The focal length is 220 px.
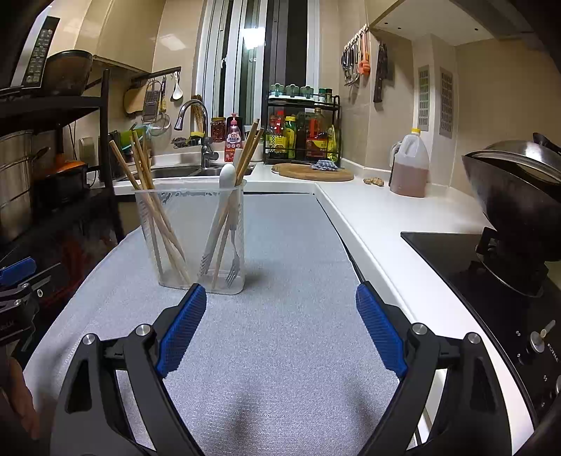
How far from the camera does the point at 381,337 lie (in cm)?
8.0

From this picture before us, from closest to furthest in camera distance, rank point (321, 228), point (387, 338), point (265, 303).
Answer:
point (387, 338) < point (265, 303) < point (321, 228)

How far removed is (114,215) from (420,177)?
120.7cm

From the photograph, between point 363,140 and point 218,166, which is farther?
point 218,166

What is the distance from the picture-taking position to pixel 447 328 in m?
0.16

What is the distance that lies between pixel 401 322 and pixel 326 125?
1.16 metres

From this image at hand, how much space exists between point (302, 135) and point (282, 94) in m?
0.26

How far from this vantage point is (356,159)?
2.924 ft

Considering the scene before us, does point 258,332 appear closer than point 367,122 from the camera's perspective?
Yes

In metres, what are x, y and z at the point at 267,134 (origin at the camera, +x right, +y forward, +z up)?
(-0.071, 1.064, 0.502)

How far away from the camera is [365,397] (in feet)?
0.49

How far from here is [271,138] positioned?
1045 millimetres

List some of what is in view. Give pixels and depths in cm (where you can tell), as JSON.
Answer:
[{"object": "white plastic spoon", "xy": [224, 207], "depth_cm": 24.7}, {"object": "metal fork", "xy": [233, 267], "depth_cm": 28.3}, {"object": "dark round wok", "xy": [515, 196]}, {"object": "white worktop", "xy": [385, 218], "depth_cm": 44.6}, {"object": "grey woven mat", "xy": [280, 351], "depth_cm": 21.0}]

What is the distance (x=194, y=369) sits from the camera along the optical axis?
0.18 m

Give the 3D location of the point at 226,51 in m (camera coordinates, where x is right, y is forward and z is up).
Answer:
(-0.355, 1.026, 1.177)

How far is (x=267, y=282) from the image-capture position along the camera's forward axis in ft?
1.05

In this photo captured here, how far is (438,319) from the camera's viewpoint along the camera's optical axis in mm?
173

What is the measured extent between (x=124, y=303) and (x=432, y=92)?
42.67 inches
